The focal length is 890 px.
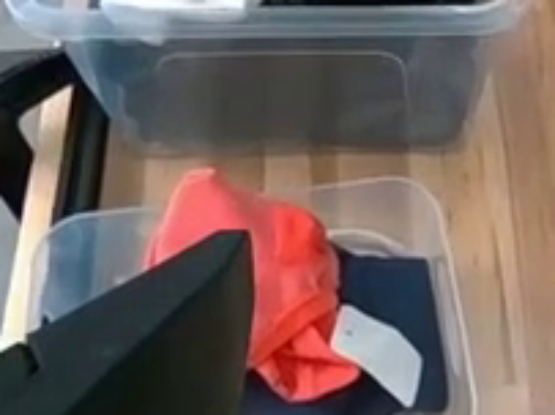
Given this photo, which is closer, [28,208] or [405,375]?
[405,375]

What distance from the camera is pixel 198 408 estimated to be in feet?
0.30

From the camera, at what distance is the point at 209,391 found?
0.09 meters

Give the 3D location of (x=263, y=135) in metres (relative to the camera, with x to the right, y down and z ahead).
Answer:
(-0.006, -0.044, 0.539)

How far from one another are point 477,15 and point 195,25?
0.13 m

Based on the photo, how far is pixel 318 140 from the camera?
0.54 m

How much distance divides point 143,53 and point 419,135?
168 mm

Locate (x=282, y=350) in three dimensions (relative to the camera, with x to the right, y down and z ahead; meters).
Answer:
(0.004, 0.065, 0.415)

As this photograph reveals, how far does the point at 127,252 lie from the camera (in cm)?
46.7

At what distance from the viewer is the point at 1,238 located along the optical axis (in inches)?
60.46

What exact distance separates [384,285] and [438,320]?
0.03 m

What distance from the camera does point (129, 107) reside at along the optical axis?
51.8 cm

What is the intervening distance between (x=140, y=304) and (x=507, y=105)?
19.62 inches

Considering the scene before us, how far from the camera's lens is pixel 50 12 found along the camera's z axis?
43.1 centimetres

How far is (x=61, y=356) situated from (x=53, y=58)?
49.0 cm

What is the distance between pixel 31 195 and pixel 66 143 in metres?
0.04

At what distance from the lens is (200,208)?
407mm

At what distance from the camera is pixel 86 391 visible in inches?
2.82

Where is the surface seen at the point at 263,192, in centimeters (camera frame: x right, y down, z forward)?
(-0.6, -1.0, 54.5)
